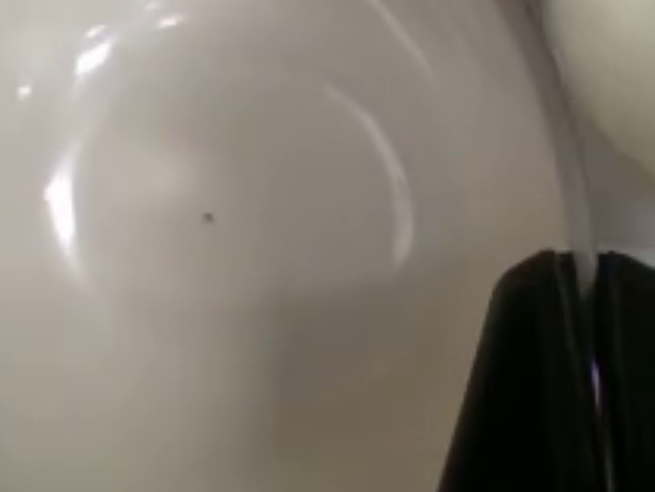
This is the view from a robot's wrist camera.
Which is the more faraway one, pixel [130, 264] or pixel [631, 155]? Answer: Pixel [631, 155]
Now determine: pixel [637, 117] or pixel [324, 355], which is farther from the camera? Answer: Pixel [637, 117]
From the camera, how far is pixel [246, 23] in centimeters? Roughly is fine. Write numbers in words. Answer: Twenty centimetres
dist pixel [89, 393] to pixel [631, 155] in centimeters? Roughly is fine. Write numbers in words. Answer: Fifteen centimetres
